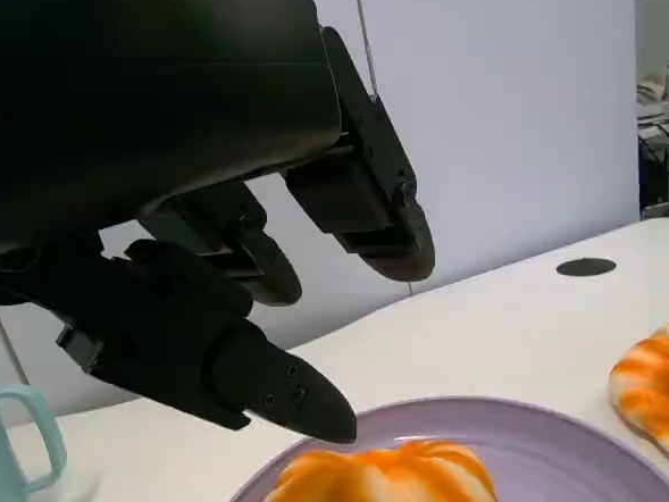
* **the spot at column 500, row 315 distance to camera:** 0.420 meters.
* **camera depth of the spot at column 555, row 149:** 0.549 meters.
* **the spot at column 97, row 388 ↔ the spot at column 555, row 149 distance:** 0.590 meters.
* **the spot at column 97, row 388 observed depth:** 0.457 meters.
* **estimated depth of the spot at column 434, row 133:** 0.489 meters.
* **the spot at column 456, row 267 distance from lens:** 0.530 meters.
* **the spot at column 434, row 133–the spot at column 456, row 267 distance:** 0.158 meters.
